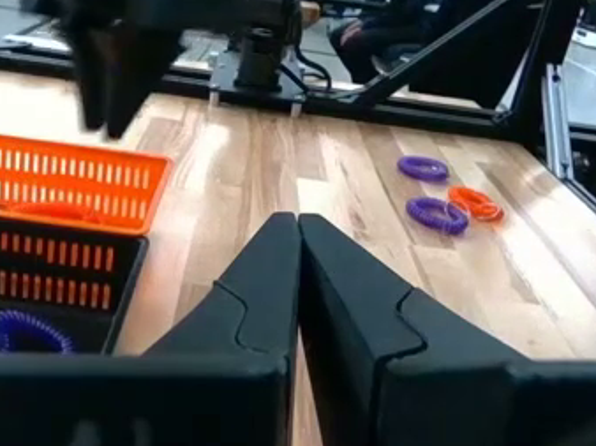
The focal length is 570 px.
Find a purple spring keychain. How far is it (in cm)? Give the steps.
Pixel: (434, 212)
Opposite edges: (410, 201), (465, 228)
Span in pixels = √((465 - 410)² + (228 - 201)²) = 61 px
Physical span ≈ 5.6 cm
Depth = focal length · physical span / span in pixels = 570 · 5.6 / 61 = 52.3 cm
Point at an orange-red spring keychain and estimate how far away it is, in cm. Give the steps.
Pixel: (473, 201)
Opposite edges: (450, 187), (499, 219)
Span in pixels = √((499 - 450)² + (219 - 187)²) = 59 px
Physical span ≈ 5.8 cm
Depth = focal length · physical span / span in pixels = 570 · 5.8 / 59 = 56.0 cm
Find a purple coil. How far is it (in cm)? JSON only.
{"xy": [11, 325], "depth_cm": 30.6}
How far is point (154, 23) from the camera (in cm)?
31.5
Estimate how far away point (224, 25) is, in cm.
34.4
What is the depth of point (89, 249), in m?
0.340
